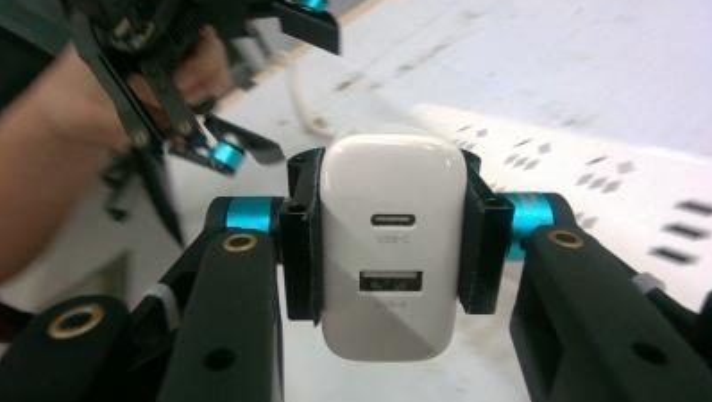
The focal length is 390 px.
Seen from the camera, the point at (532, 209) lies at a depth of 91 millimetres.
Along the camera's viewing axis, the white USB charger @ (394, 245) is 93 millimetres out.
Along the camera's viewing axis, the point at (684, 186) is 181 millimetres out.
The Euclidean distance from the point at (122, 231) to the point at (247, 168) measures 2117 millimetres.
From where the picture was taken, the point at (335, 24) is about 214 millimetres away.
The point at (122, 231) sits 2135 millimetres from the camera.
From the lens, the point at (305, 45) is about 558 millimetres away.
